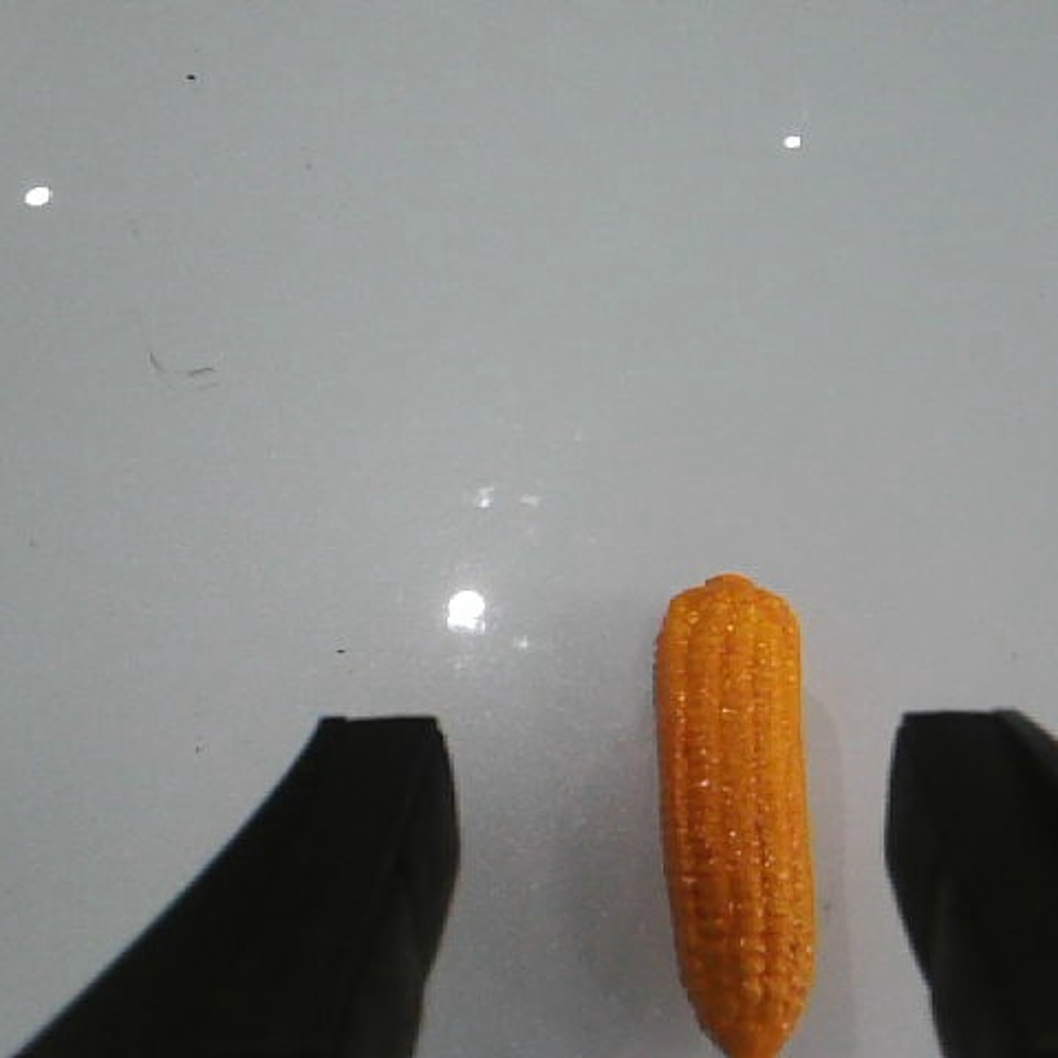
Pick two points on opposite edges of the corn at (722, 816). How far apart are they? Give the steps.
Real size ≈ 4.1 cm
Opposite edges: (662, 820), (809, 812)
Apparent size = √((809 − 662)² + (820 − 812)²) = 147 px
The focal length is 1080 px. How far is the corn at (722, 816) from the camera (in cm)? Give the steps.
Distance from the camera = focal length × real size / apparent size = 1080 × 4.1 / 147 = 30.1 cm
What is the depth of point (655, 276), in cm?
48.4
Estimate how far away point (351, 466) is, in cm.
43.3
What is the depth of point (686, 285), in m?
0.479
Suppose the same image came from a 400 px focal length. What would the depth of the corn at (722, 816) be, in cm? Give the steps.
Distance from the camera = focal length × real size / apparent size = 400 × 4.1 / 147 = 11.2 cm
